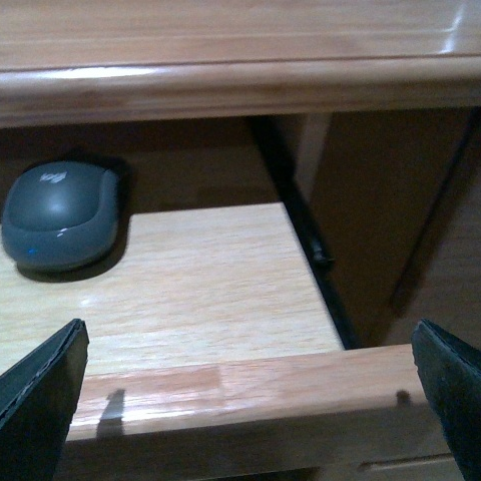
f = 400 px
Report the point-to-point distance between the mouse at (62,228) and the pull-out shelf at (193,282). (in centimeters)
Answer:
6 centimetres.
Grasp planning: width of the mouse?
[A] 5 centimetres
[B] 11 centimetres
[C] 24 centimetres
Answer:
[A]
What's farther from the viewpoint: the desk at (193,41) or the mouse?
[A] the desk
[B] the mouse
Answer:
[A]
